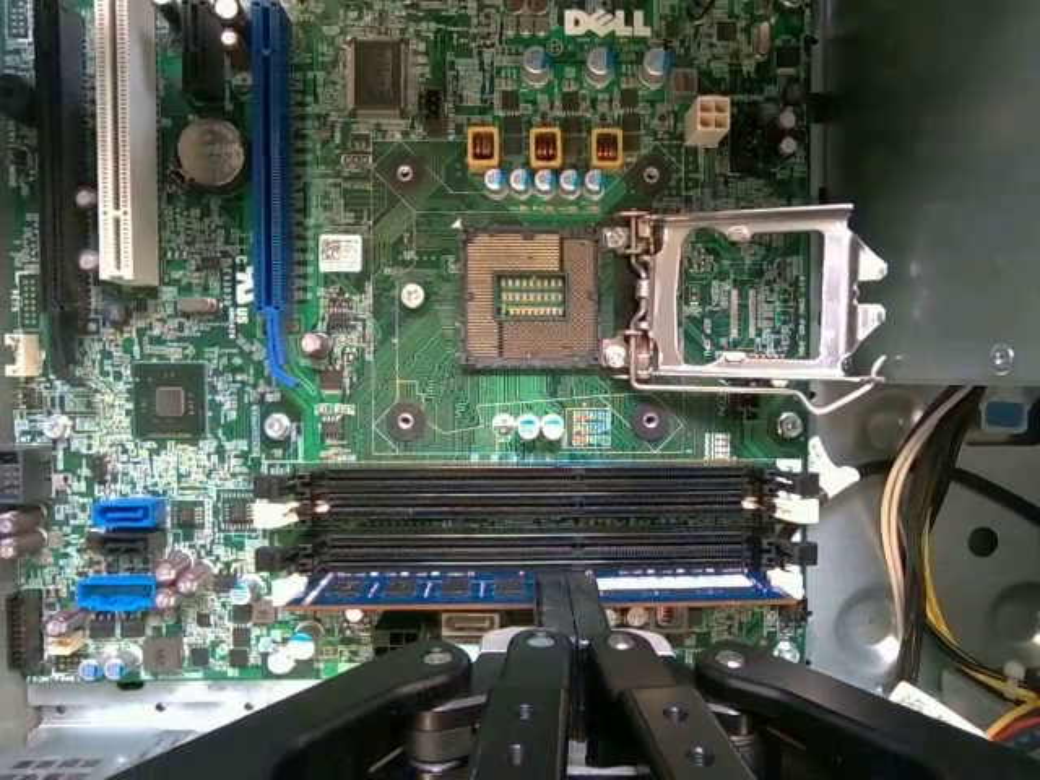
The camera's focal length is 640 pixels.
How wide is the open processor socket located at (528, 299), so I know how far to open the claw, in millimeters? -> I'd put it at 40 millimeters.
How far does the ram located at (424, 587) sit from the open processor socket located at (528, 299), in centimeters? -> Close to 9.0 centimeters.
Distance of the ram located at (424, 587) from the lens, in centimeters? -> 18.4 centimeters or so.
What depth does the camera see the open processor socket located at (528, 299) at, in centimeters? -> Depth: 19.6 centimeters.
